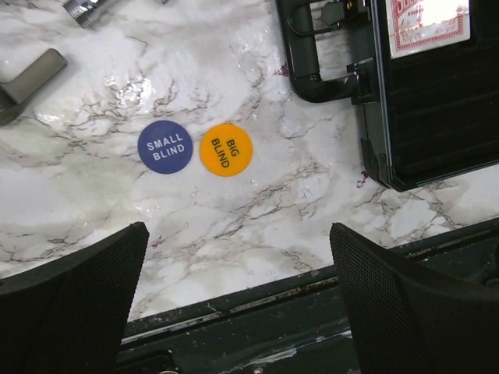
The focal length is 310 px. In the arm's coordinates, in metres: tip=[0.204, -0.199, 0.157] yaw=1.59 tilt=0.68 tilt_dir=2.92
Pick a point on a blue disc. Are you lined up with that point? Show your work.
Blue disc: at (165, 143)
Spot straight below the gripper: (215, 177)
Error right in the picture ≈ -0.043 m
Error up in the picture ≈ 0.033 m
Picture right, in the arm's axes = (cos(yaw), sin(yaw)) = (cos(1.59), sin(1.59)) = (-0.019, 1.000)
Picture up, in the arm's axes = (-sin(yaw), cos(yaw)) = (-1.000, -0.019)
Move = error right × picture right + error up × picture up = -0.043 × (-0.019, 1.000) + 0.033 × (-1.000, -0.019) = (-0.032, -0.044) m
New position = tip + move = (0.204, -0.199) + (-0.032, -0.044) = (0.172, -0.243) m
Length of the move = √((-0.032)² + (-0.044)²) = 0.054 m
Lined up (within 0.02 m)? 0.054 ≥ 0.02, so no
